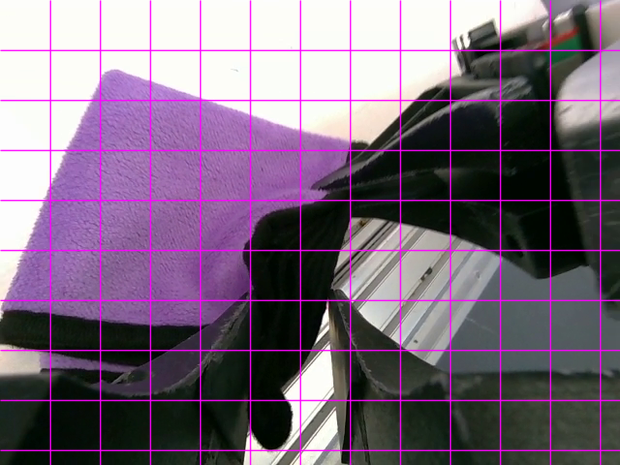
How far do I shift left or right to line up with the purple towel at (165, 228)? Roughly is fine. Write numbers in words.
Six centimetres left
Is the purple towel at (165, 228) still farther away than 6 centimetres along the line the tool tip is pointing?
No
